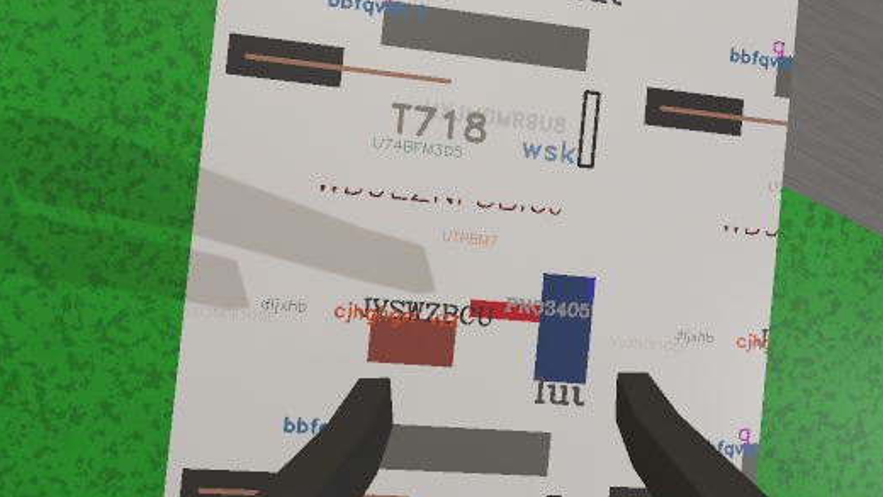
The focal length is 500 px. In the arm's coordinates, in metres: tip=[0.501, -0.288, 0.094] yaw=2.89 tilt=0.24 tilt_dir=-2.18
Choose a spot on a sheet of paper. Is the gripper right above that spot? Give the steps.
Sheet of paper: pixel (479, 238)
Where the gripper would land: (492, 350)
Offset right in the picture ≈ -0.003 m
Offset up in the picture ≈ 0.040 m
Picture right, in the arm's axes = (cos(yaw), sin(yaw)) = (cos(2.89), sin(2.89)) = (-0.969, 0.249)
Picture up, in the arm's axes = (-sin(yaw), cos(yaw)) = (-0.249, -0.969)
Move = offset right · picture right + offset up · picture up = -0.003 · (-0.969, 0.249) + 0.040 · (-0.249, -0.969) = (-0.007, -0.040) m
Goal = tip + move = (0.501, -0.288) + (-0.007, -0.040) = (0.494, -0.328) m
Distance to move = √((-0.007)² + (-0.040)²) = 0.041 m
Lined up (within 0.02 m)? 0.041 ≥ 0.02, so no
